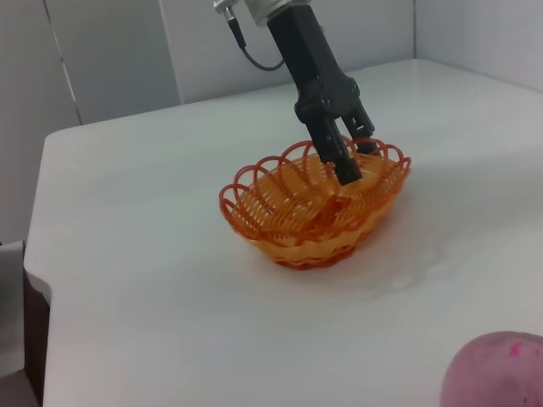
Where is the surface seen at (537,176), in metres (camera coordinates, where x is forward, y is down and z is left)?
(0.480, -0.024, -0.231)

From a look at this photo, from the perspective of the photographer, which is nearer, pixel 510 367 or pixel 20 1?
pixel 510 367

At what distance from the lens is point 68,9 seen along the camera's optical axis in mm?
1021

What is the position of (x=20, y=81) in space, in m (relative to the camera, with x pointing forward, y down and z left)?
(1.081, -0.235, 0.483)

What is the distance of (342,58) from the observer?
0.910m

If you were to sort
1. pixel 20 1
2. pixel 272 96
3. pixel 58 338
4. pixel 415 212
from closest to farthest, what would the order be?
pixel 58 338 < pixel 415 212 < pixel 272 96 < pixel 20 1

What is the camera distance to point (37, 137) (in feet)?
3.724

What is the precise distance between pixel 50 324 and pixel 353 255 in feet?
0.708

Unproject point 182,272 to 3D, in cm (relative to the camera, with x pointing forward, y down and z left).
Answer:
(41.4, 5.2, 6.6)

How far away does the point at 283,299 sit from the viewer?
0.367 metres

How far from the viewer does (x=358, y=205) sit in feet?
1.420

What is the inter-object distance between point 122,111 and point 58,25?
190mm

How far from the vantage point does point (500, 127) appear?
1.954ft

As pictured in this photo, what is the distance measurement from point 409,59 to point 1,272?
76.7 centimetres

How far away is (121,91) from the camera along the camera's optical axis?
1101 mm

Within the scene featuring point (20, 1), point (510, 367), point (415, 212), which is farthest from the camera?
point (20, 1)

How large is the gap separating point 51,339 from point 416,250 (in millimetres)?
255

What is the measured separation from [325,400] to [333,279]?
109 mm

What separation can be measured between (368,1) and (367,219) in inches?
23.57

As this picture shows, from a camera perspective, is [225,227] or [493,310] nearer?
[493,310]

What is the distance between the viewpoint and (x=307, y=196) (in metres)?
0.475

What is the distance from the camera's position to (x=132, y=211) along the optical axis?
524mm

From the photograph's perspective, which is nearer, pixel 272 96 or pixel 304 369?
pixel 304 369
